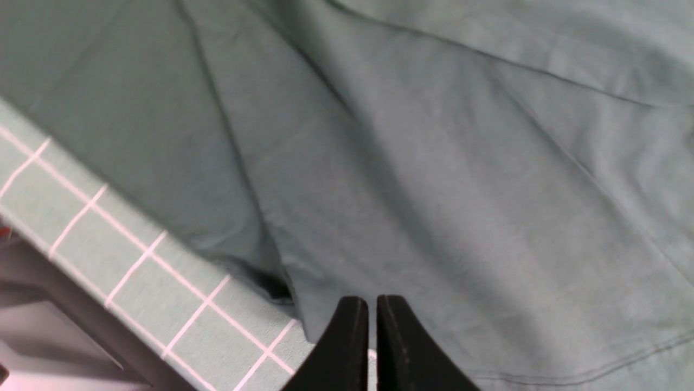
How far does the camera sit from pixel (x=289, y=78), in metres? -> 0.307m
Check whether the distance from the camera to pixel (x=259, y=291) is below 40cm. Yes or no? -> Yes
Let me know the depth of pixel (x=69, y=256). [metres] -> 0.309m
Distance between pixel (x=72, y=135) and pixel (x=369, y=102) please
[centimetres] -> 18.8cm
